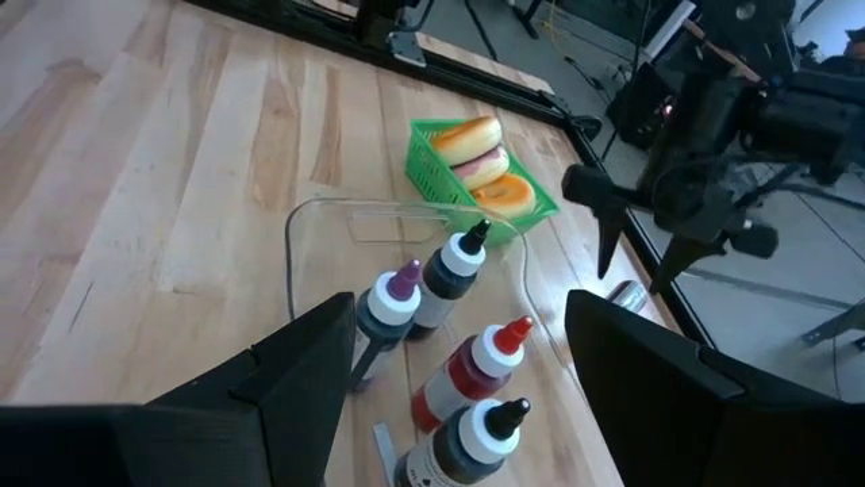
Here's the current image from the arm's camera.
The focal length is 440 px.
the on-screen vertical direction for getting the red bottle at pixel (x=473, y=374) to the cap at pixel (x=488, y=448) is down
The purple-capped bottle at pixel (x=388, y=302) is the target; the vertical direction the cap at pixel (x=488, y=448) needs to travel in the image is up.
